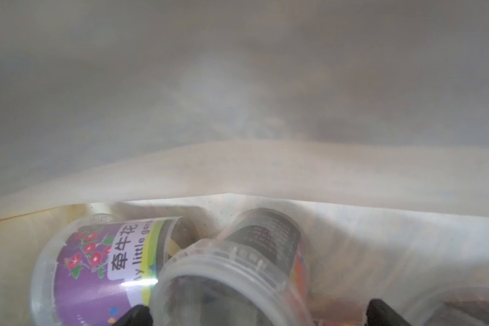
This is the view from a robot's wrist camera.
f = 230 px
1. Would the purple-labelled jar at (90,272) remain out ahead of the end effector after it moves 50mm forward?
no
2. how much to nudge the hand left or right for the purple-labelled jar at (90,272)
105mm to the left
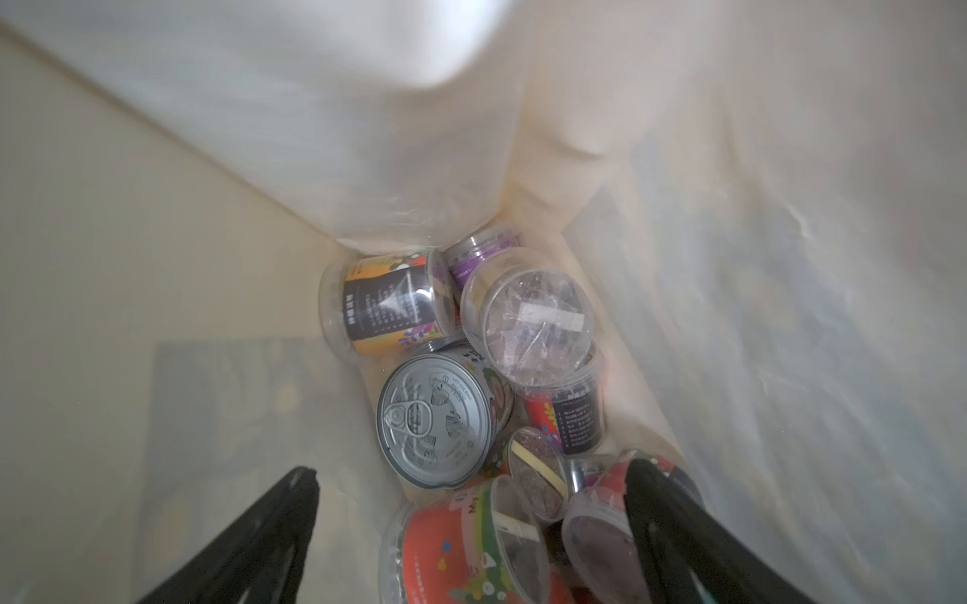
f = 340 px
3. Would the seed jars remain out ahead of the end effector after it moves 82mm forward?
yes
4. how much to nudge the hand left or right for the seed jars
30mm to the right
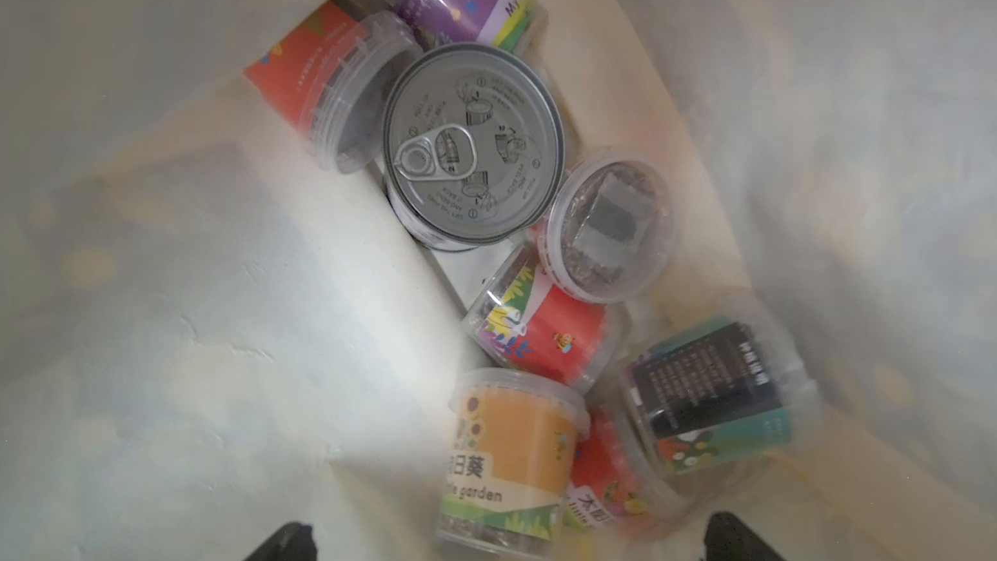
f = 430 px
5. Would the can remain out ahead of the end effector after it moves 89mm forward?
yes
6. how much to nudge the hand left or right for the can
17mm to the left
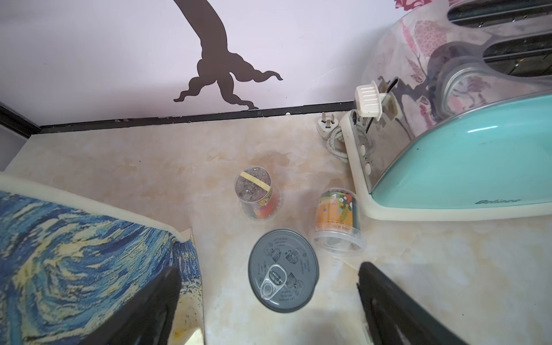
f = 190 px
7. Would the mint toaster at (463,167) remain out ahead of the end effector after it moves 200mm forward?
no
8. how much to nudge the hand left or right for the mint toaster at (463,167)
180mm to the right
